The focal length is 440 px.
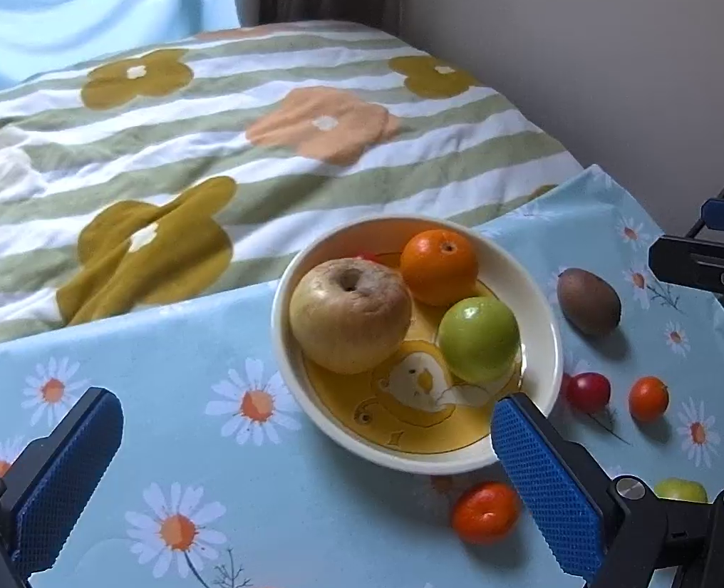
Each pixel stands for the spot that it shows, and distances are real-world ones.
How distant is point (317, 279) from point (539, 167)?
2.140ft

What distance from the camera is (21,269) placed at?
49.7cm

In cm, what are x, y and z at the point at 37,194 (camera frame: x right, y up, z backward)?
(-55.1, 16.6, -58.7)

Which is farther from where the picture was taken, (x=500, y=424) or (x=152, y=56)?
(x=152, y=56)

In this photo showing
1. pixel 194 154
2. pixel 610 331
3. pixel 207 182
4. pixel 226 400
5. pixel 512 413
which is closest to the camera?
pixel 512 413

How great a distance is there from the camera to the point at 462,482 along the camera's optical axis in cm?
25.6

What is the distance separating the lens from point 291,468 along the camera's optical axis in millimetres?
247

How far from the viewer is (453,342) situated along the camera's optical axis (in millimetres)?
268

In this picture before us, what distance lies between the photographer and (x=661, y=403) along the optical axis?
278mm

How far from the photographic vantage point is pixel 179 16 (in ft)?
3.71

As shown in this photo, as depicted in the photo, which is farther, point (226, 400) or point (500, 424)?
point (226, 400)

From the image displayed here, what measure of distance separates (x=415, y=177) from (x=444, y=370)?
0.50 metres

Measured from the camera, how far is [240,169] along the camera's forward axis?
65.4cm

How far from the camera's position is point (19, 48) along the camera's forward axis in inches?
34.30

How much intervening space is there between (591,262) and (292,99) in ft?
2.18

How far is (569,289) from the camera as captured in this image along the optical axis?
1.105ft

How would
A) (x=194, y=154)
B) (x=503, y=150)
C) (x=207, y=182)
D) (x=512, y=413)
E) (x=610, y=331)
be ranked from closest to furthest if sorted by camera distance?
(x=512, y=413) → (x=610, y=331) → (x=207, y=182) → (x=194, y=154) → (x=503, y=150)

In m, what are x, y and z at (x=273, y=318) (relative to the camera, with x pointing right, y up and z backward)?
(-0.054, -0.015, -0.267)

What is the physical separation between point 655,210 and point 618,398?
0.75 m

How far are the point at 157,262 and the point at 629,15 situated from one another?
1028 mm

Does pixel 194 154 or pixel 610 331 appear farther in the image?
pixel 194 154

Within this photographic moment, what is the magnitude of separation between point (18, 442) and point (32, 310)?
0.34 metres

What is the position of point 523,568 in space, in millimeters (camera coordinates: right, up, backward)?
(106, -172, -223)
